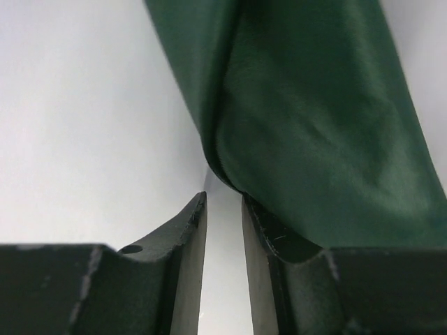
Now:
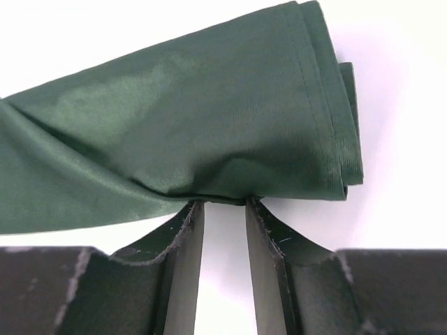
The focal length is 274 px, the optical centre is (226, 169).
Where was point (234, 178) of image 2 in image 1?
moved
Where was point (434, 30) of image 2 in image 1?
out of view
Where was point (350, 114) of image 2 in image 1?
out of view
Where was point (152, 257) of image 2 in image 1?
on the gripper
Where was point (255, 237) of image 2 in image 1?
on the gripper
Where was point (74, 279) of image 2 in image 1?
on the gripper
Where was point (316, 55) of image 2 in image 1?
out of view
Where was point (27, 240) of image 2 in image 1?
out of view
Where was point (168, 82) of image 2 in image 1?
out of view
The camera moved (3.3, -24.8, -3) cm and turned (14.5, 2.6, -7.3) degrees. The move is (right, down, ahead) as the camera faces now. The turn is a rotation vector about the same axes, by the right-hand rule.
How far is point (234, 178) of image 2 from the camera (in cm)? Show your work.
Match in image 1: it moved, so can't triangulate
Depth by eye ~ 13.7 cm
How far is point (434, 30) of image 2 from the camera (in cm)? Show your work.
Match in image 1: out of view, so can't triangulate
Depth by eye ~ 13.5 cm
